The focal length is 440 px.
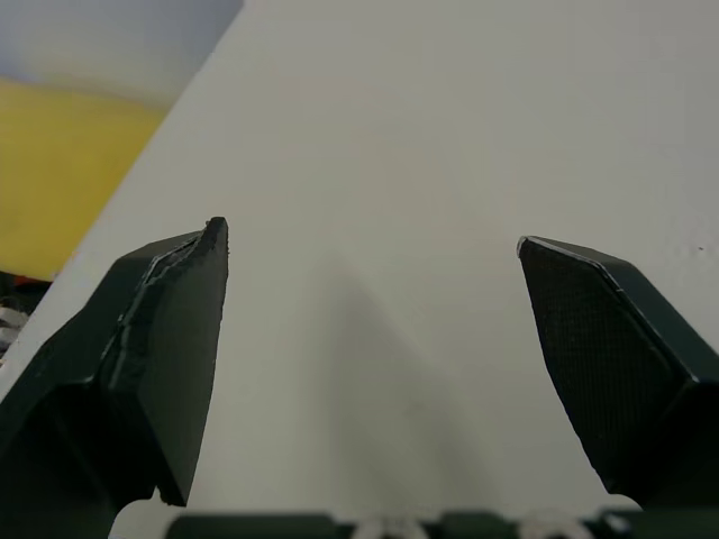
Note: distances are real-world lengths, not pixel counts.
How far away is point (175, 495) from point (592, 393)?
0.068m

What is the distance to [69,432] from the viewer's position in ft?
0.182

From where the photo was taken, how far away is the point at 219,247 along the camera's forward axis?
0.091 metres

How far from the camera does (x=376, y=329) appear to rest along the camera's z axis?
13.1cm

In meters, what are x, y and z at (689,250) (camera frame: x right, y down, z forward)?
(0.103, -0.006, 0.137)

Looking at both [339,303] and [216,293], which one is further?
[339,303]

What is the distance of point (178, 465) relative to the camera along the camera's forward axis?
0.065m

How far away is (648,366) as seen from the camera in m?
0.060

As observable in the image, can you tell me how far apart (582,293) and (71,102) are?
1.022 meters

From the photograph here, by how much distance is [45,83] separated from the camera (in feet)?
2.825

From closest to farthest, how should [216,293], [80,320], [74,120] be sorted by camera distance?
[80,320] → [216,293] → [74,120]

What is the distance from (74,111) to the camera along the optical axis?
0.822 metres

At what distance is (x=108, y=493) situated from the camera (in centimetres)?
6.2

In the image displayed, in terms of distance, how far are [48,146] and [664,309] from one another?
0.972m

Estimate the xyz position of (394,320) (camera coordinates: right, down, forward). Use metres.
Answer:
(0.010, 0.015, 0.131)

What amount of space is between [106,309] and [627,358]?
7.5 cm

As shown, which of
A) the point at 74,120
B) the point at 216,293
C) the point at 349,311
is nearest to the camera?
the point at 216,293

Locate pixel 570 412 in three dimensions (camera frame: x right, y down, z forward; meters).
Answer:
(0.038, 0.026, 0.080)

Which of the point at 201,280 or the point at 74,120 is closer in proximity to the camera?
the point at 201,280

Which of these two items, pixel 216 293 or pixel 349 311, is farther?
pixel 349 311

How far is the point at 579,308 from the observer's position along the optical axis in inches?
2.99
